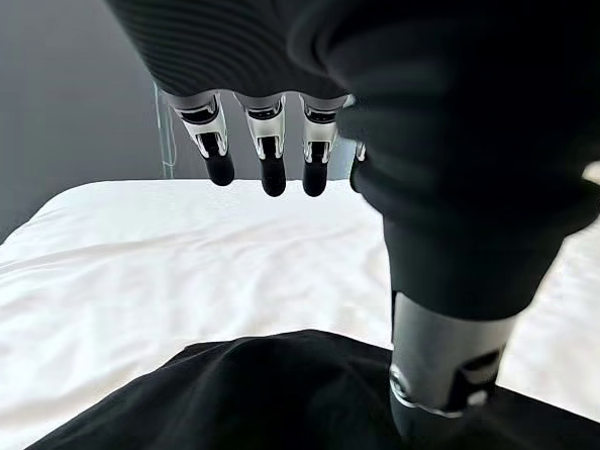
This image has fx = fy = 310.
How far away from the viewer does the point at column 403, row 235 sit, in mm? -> 63 mm or so.
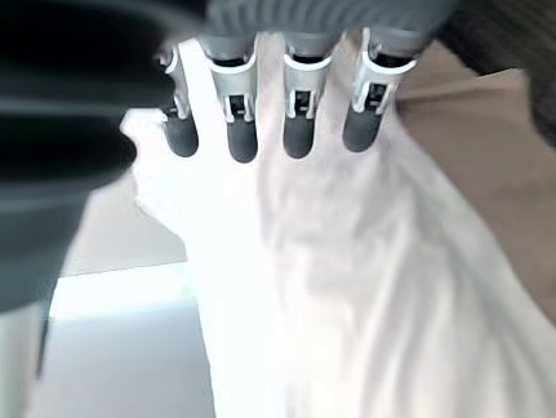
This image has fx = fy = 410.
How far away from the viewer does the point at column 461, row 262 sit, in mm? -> 350 mm or so.
